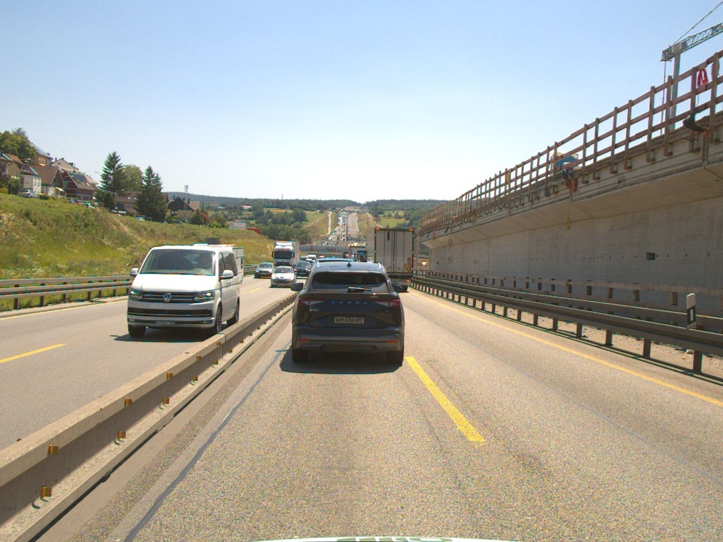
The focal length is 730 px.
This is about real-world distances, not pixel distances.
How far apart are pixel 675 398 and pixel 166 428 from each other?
6.18 metres

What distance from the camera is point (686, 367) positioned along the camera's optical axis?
12.3 metres

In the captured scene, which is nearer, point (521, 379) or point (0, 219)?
point (521, 379)

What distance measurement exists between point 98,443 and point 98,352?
7.93 metres

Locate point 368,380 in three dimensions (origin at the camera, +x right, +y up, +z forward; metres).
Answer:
(0.10, -1.45, 10.12)

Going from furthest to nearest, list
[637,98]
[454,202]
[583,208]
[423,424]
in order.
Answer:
1. [454,202]
2. [583,208]
3. [637,98]
4. [423,424]

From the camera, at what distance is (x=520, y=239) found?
1553 inches

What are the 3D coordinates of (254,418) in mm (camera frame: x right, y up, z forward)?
(-1078, -1423, 7369)

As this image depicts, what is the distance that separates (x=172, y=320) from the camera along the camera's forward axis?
1553cm

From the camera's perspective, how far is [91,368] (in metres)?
10.8

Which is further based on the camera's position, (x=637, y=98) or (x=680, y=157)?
(x=637, y=98)

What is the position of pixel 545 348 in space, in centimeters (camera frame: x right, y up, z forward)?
(369, -149, 1470)

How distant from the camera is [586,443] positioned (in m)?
6.50

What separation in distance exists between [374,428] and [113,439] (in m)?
2.69

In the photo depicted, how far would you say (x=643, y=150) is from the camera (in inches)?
822

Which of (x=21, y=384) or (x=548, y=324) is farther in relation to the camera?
(x=548, y=324)

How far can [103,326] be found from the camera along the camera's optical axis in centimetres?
1767

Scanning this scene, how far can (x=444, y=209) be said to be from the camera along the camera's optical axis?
59.6 meters

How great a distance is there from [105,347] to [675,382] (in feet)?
31.9

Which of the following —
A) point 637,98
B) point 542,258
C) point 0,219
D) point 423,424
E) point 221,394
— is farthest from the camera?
point 0,219

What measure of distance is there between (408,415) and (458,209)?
150ft

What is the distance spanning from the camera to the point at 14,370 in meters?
10.4

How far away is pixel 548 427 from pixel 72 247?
73324mm
